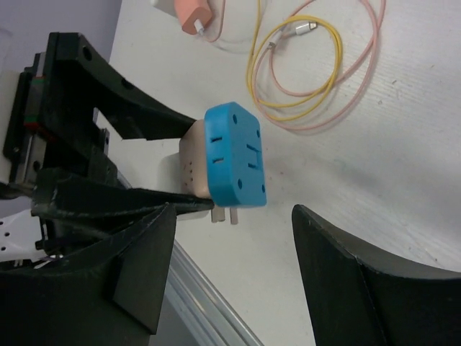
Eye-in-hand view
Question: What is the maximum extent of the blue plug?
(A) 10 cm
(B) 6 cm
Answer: B

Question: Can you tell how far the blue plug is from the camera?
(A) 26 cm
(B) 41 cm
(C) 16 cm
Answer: C

